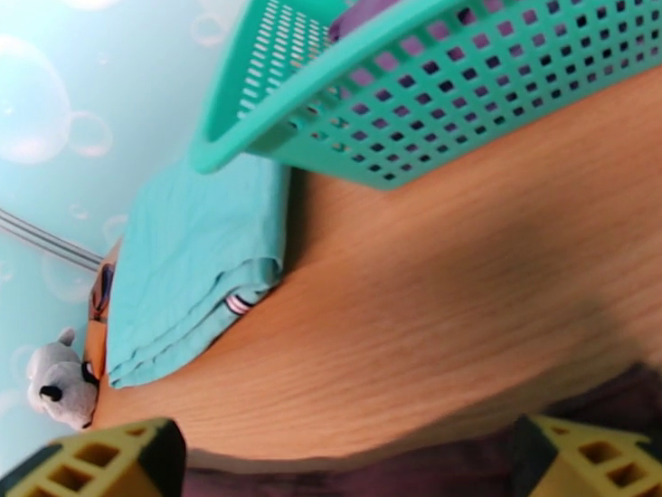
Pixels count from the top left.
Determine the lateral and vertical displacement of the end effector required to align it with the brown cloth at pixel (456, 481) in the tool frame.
4.1 cm right / 5.7 cm down
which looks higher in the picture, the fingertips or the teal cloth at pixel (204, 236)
the teal cloth at pixel (204, 236)
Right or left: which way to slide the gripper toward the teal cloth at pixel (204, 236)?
left
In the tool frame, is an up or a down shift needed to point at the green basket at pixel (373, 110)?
up
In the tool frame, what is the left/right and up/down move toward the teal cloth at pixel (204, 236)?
11.4 cm left / 2.9 cm down
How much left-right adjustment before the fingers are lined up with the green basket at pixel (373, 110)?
0.6 cm right
